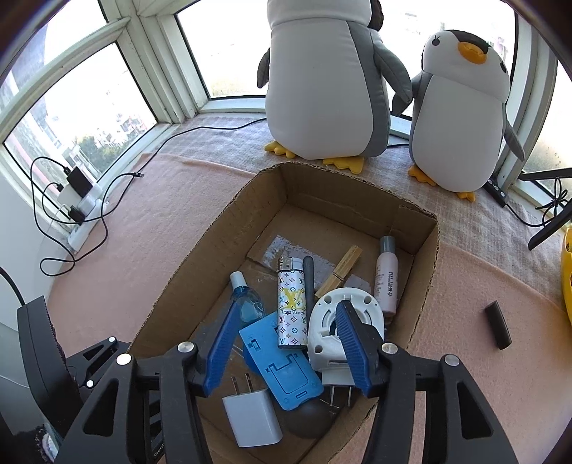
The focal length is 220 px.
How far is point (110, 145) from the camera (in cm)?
37.9
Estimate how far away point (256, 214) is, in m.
0.220
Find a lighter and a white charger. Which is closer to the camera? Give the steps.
Lighter: pixel (292, 308), depth ≈ 16.9 cm
White charger: pixel (252, 418), depth ≈ 12.8 cm
Comparison: 12.8 < 16.9
Closer to the camera: white charger
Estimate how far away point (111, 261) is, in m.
0.277
